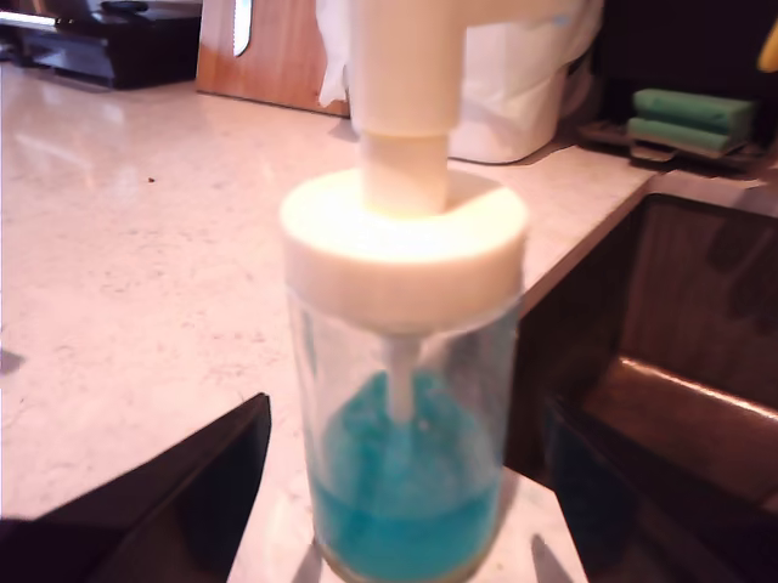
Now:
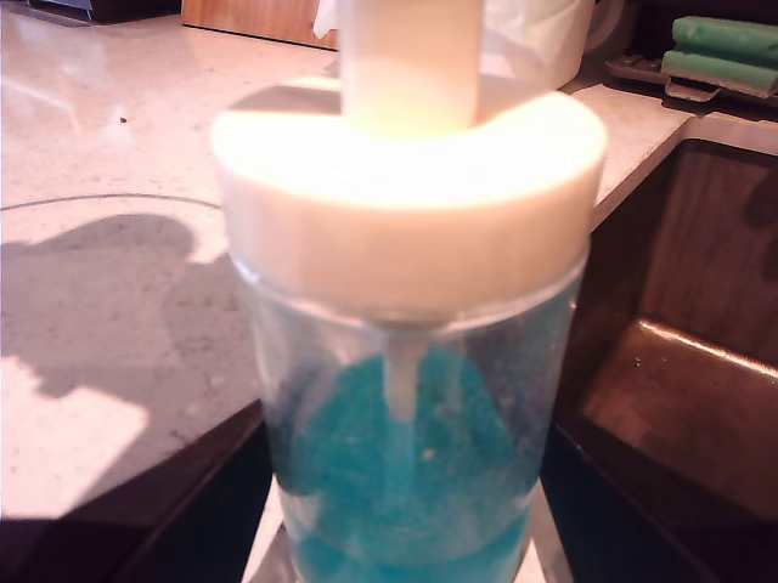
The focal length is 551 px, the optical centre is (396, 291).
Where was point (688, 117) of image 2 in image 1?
[651, 174]
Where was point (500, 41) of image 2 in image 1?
[483, 113]
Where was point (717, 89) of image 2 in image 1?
[675, 150]
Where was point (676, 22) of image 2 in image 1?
[636, 94]
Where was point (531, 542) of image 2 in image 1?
[507, 516]
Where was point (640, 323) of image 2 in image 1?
[620, 360]
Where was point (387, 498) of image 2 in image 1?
[396, 454]
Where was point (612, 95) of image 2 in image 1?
[584, 156]
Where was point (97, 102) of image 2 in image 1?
[126, 164]
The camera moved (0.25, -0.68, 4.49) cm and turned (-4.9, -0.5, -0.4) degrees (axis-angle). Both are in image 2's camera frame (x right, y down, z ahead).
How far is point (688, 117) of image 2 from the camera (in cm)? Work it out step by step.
In image 1: (651, 174)
Lens distortion: small
With the camera's turn undone = (651, 174) rotated by (4.9, 0.5, 0.4) degrees = (664, 125)
Shift in x = 664 − 688 = -24 px
Pixels from centre = 664 − 396 = 268 px
Depth = (focal length × move right − pixels from centre × move ahead) / shift = (551 × 0.25 − 268 × 4.49) / (-24) = (137.75 − 1203.32) / (-24) = -1065.57 / (-24) = 44.4 cm
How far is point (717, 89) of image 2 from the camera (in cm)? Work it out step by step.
In image 1: (675, 150)
Lens distortion: small
With the camera's turn undone = (675, 150) rotated by (4.9, 0.5, 0.4) degrees = (690, 100)
Shift in x = 690 − 717 = -27 px
Pixels from centre = 690 − 396 = 294 px
Depth = (focal length × move right − pixels from centre × move ahead) / shift = (551 × 0.25 − 294 × 4.49) / (-27) = (137.75 − 1320.06) / (-27) = -1182.31 / (-27) = 43.8 cm
